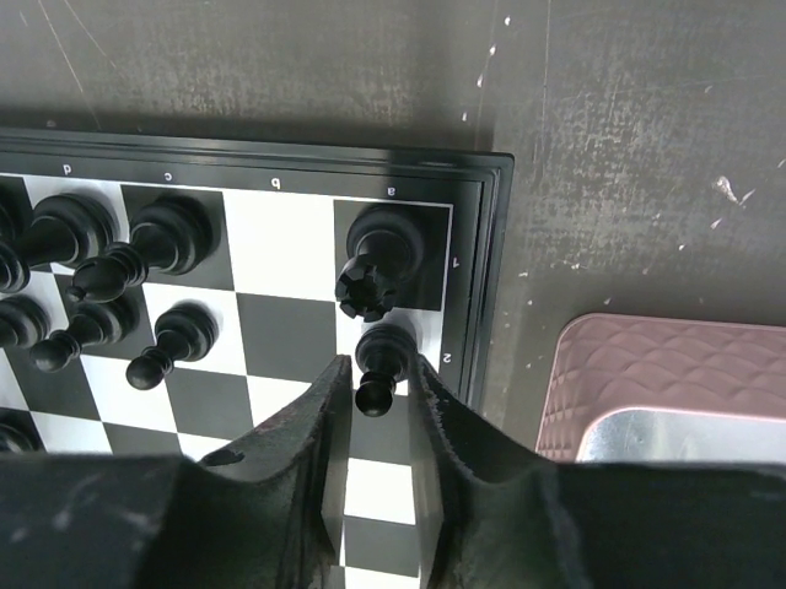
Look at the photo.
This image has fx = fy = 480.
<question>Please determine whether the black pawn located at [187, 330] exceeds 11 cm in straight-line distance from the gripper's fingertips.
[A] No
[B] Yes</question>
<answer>A</answer>
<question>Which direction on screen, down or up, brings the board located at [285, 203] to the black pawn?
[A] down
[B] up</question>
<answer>A</answer>
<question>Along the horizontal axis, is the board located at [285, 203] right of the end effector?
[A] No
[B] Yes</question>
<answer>A</answer>
